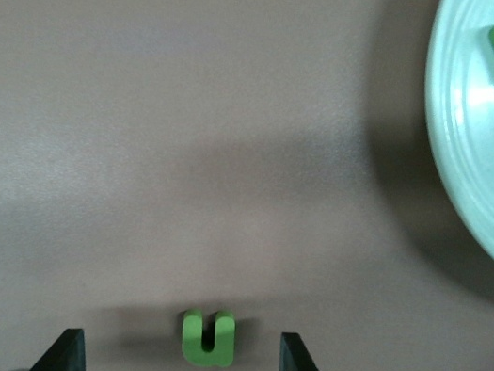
finger alignment to the blue plate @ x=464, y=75: 4.5 inches to the right; 4.7 inches up
